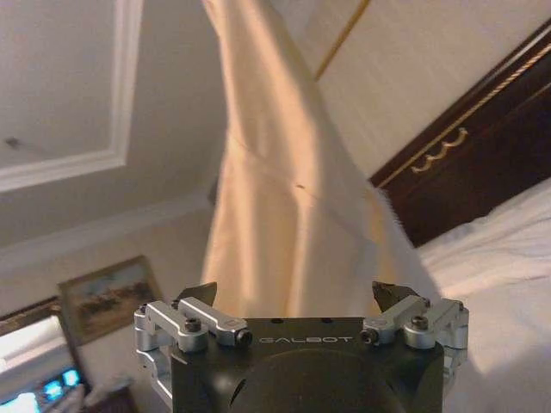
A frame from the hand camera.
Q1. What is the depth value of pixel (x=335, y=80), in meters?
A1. Around 2.199 meters.

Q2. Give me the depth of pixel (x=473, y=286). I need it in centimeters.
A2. Around 69.8 centimeters.

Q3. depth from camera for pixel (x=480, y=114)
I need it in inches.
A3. Around 61.1 inches.

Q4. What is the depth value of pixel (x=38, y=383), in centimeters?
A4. Around 274.4 centimeters.

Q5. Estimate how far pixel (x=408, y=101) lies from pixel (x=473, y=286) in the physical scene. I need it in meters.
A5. Around 1.418 meters.

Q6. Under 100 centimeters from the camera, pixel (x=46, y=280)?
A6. No.

